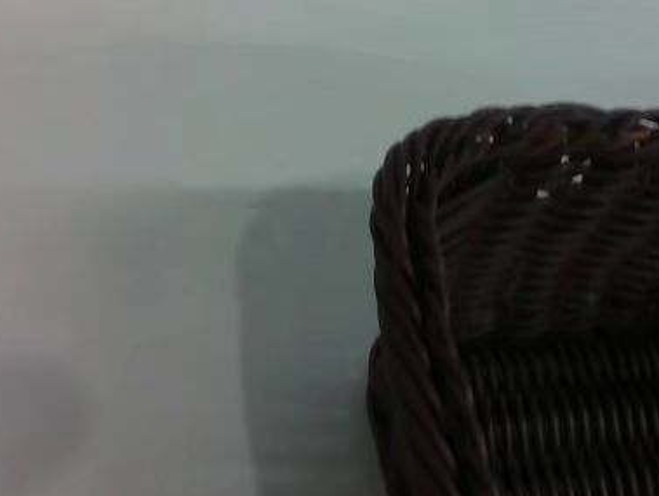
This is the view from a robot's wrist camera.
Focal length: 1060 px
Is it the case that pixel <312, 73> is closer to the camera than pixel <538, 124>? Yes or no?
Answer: No.
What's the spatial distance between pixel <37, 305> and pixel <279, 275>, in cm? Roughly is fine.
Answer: ~8 cm.
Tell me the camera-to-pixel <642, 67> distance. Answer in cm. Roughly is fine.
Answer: ~48 cm.
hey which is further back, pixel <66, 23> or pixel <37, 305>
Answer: Pixel <66, 23>.
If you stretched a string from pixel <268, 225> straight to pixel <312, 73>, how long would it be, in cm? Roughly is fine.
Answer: ~7 cm.
